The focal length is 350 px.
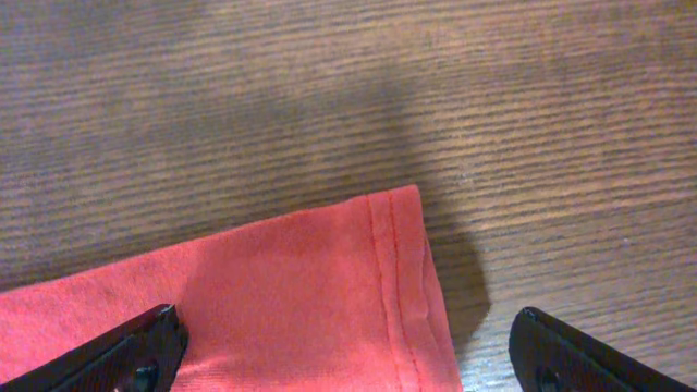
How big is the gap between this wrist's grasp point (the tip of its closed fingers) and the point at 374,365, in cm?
1.7

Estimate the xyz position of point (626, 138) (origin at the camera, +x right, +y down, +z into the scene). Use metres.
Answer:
(0.092, -0.019, 0.115)

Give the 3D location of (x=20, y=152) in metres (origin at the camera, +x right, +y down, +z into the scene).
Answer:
(-0.093, -0.012, 0.100)

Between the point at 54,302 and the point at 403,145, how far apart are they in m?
0.108

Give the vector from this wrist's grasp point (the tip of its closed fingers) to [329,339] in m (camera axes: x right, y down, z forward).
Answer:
(-0.004, 0.006, 0.006)

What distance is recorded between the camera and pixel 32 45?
0.103 meters

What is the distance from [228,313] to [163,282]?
0.020m

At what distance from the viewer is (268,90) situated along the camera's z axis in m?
0.107

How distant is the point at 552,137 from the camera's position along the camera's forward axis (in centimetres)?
11.3

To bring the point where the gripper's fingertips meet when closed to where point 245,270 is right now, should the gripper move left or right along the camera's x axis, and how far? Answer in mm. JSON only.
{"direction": "left", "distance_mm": 28}

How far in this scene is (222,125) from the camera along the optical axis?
0.345ft

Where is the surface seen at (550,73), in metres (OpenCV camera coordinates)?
(0.067, -0.040, 0.115)

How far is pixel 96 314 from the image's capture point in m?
0.097

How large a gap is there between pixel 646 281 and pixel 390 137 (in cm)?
9.4

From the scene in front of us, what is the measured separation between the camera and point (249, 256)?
101mm

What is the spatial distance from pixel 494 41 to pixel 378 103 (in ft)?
0.146

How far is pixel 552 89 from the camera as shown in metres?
0.114

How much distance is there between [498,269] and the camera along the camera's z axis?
0.108 m

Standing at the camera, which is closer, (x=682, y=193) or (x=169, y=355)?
(x=169, y=355)

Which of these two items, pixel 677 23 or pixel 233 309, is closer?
pixel 233 309

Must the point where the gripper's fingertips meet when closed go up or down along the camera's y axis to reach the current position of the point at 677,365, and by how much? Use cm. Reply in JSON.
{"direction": "down", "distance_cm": 1.8}

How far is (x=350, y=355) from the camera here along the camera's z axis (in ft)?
0.330

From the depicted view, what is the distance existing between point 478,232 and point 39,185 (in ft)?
0.425
